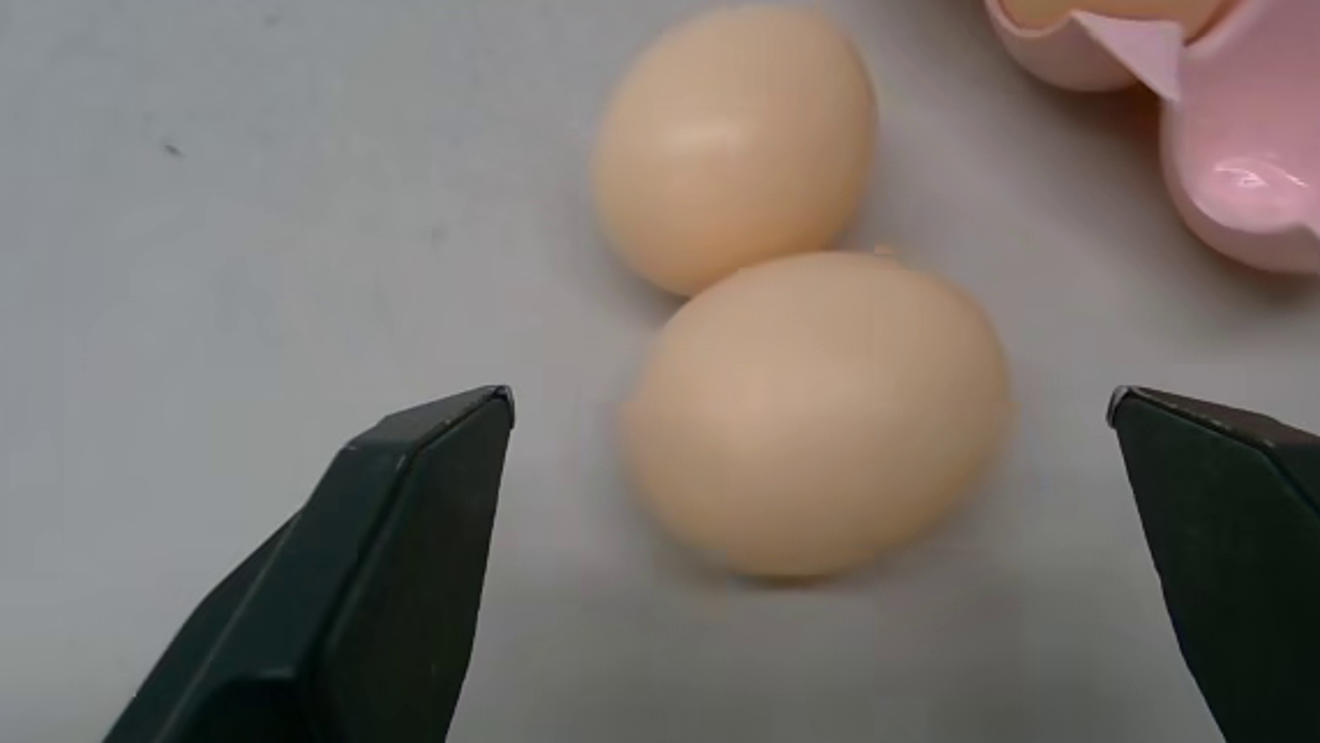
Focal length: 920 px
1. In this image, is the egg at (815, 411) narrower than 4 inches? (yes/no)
yes
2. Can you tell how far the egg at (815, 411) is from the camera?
3.8 inches
